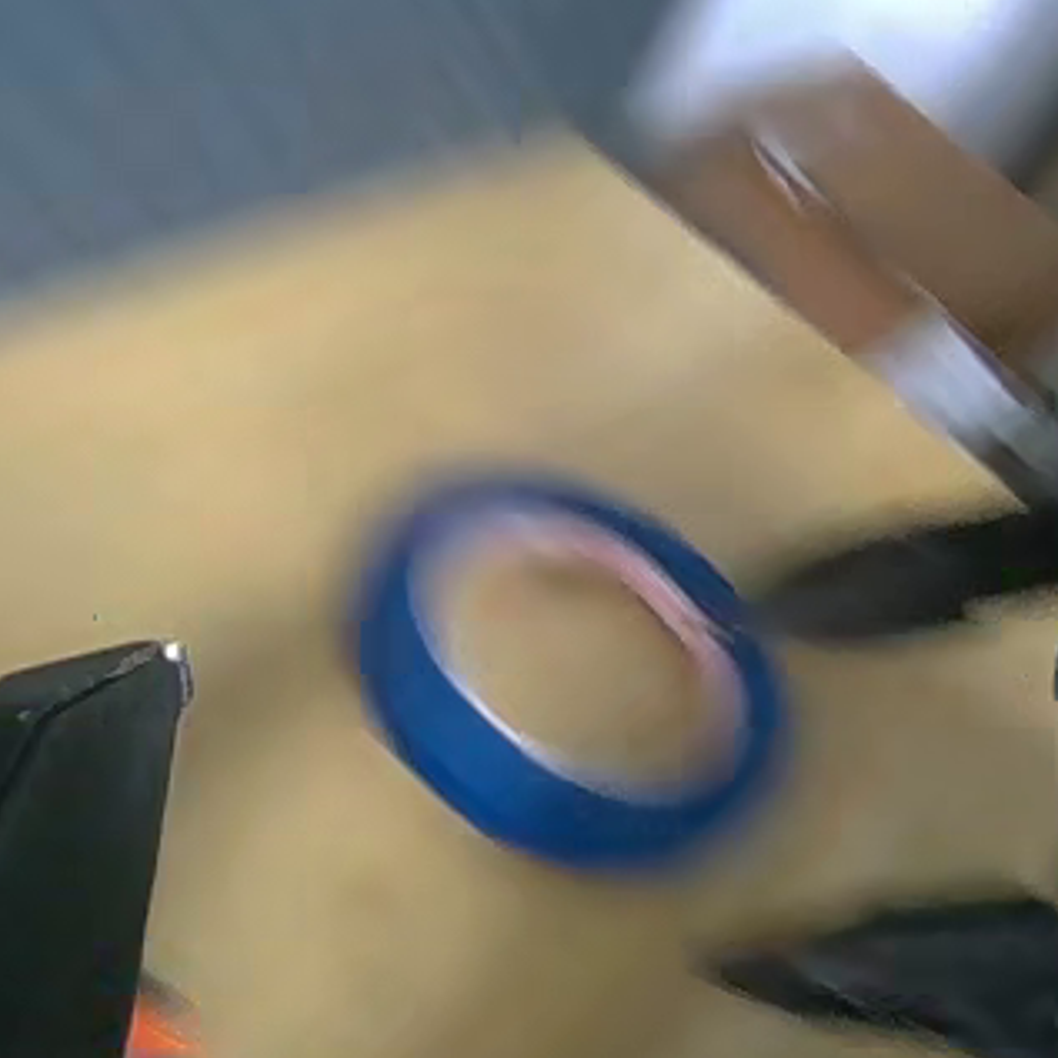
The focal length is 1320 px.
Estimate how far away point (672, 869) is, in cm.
29.4
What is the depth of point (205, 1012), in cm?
23.2
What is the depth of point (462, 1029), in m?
0.25
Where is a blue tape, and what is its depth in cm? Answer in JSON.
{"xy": [569, 819], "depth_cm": 29.0}
